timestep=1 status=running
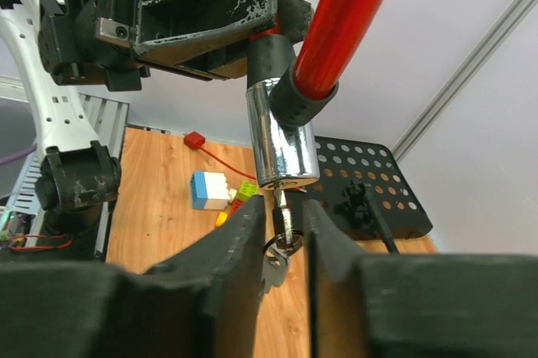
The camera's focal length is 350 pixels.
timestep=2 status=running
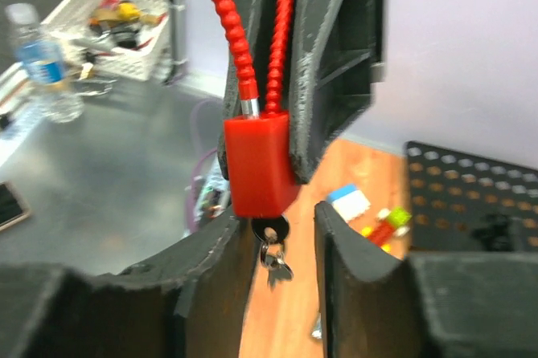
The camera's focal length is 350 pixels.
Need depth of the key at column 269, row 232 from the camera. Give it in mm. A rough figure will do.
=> 121
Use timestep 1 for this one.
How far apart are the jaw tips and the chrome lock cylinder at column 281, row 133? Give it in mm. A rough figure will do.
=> 38
